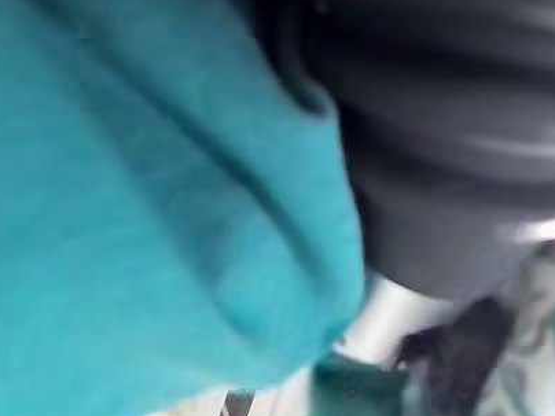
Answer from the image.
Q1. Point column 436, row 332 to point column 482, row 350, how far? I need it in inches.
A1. 0.3 in

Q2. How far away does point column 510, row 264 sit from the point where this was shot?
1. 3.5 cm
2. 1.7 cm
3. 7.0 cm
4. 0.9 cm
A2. 3

